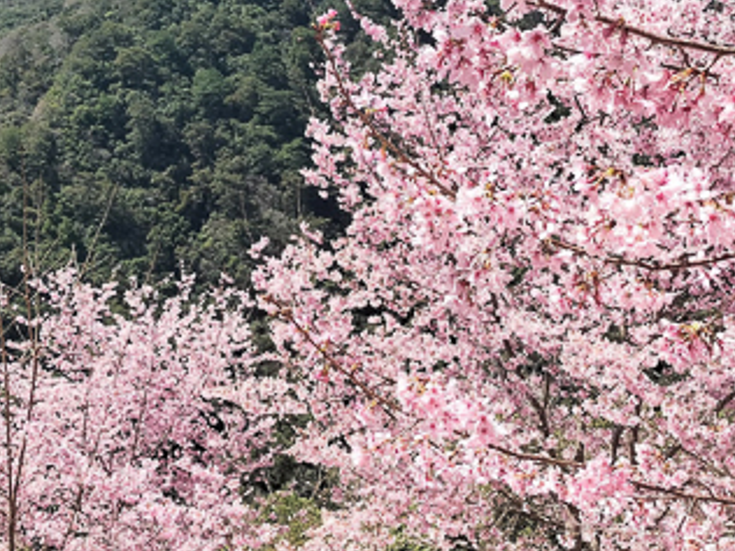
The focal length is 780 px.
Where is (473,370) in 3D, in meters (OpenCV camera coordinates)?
(0.84, 0.74, 6.40)

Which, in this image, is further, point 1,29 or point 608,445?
point 1,29

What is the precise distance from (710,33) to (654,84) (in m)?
3.45

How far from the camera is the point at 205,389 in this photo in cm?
978

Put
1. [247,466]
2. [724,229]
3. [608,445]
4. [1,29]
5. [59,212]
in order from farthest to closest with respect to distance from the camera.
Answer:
[1,29] → [59,212] → [247,466] → [608,445] → [724,229]

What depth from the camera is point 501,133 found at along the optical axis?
679 cm

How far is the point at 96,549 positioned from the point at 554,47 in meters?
6.40

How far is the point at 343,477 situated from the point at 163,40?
116ft

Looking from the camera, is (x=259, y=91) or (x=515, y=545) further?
(x=259, y=91)

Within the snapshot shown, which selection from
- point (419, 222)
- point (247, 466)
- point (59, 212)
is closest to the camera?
point (419, 222)

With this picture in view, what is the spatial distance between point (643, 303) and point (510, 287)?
3523 mm

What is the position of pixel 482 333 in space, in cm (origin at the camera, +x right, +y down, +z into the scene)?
(86, 42, 603)

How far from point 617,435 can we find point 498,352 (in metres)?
1.02

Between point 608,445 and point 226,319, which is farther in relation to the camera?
point 226,319

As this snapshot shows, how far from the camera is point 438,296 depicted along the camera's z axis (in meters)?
6.91

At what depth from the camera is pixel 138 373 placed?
31.5 ft

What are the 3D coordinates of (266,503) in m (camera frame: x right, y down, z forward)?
(-1.43, 3.15, 11.33)

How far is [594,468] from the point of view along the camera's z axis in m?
3.22

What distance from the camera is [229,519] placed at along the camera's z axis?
27.3 ft

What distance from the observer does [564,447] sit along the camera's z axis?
6.65 meters

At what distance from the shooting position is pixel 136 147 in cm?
3305

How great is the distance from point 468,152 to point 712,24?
1.93m

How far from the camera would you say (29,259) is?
3581mm
